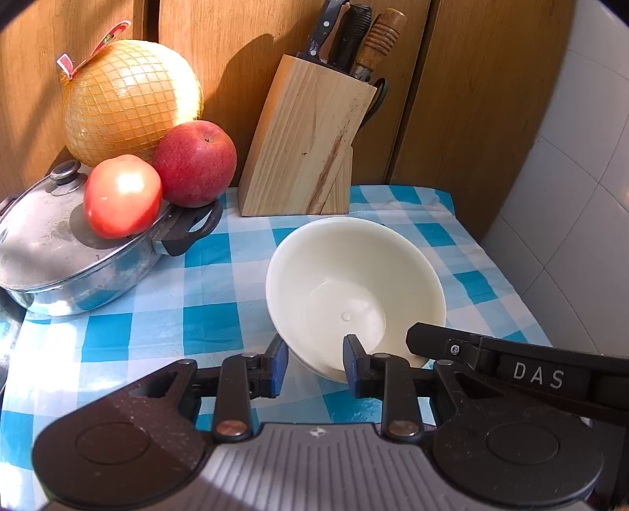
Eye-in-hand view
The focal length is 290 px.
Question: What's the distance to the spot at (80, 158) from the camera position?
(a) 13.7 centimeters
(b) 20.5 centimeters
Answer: b

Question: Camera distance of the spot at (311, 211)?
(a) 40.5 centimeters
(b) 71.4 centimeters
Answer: a

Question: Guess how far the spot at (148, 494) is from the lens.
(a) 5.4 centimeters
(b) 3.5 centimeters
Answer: b

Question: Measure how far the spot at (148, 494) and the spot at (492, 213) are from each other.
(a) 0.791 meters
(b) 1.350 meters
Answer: a

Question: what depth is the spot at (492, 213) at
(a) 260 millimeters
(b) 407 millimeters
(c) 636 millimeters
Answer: c

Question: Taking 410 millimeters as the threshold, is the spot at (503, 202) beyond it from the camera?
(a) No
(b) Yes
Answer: b

